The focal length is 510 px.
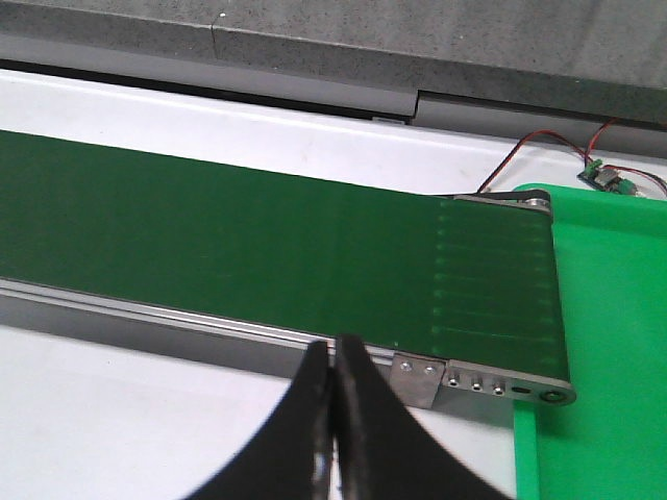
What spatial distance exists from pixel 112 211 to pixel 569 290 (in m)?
0.383

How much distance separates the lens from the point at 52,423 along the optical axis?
359 mm

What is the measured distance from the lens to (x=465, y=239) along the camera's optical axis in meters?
0.394

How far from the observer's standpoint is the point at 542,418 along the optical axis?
0.370 meters

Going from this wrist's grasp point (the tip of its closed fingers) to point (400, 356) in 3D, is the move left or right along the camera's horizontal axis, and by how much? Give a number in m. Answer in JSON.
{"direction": "right", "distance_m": 0.043}

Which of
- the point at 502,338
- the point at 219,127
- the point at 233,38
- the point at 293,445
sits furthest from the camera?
the point at 219,127

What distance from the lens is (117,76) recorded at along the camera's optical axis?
623 mm

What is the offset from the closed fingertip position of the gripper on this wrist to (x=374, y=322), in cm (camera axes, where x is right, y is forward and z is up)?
(2.7, 22.7, -2.5)

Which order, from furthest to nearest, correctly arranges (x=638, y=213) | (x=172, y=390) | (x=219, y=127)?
(x=219, y=127) → (x=638, y=213) → (x=172, y=390)

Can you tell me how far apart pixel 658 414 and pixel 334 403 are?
38.4 centimetres

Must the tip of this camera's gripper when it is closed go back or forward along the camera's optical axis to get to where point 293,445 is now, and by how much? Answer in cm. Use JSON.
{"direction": "back", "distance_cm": 4.4}

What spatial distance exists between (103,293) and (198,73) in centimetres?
33.7

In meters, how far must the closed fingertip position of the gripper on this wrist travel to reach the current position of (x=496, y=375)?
0.233

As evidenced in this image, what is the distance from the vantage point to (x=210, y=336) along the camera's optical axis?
35.7 centimetres

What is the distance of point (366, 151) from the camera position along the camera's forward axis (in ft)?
1.844

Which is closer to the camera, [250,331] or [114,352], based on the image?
[250,331]

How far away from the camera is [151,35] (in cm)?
56.0

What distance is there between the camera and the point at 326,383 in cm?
9.1

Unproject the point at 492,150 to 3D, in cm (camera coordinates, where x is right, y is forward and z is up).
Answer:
(18.0, 57.0, 9.7)

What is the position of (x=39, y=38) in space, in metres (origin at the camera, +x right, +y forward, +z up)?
(-0.332, 0.590, 0.228)

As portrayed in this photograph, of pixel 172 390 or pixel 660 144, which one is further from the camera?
pixel 660 144

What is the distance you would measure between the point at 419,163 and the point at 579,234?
172 millimetres

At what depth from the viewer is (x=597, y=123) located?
55.4 centimetres

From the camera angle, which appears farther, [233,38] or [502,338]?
[233,38]

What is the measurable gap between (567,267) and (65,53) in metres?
0.595

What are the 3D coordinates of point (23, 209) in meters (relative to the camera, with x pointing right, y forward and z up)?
(-0.234, 0.396, 0.021)

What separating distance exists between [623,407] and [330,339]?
0.739 feet
